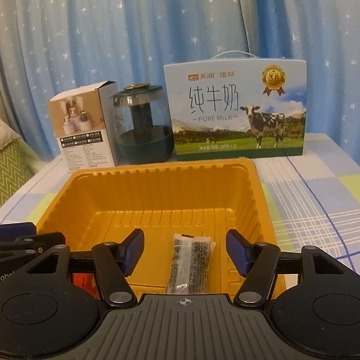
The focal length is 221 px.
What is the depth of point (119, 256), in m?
0.091
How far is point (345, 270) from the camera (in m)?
0.061
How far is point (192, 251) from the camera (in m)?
0.233
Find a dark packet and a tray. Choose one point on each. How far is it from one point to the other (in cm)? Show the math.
Dark packet: pixel (190, 263), depth ≈ 22.0 cm
Tray: pixel (162, 180), depth ≈ 30.4 cm
Gap in the image plane ≈ 9.4 cm
Depth gap = 30.4 − 22.0 = 8.4 cm
Straight-line distance = √(gap in the image plane² + depth gap²) = √(9.4² + 8.4²) = 12.6 cm
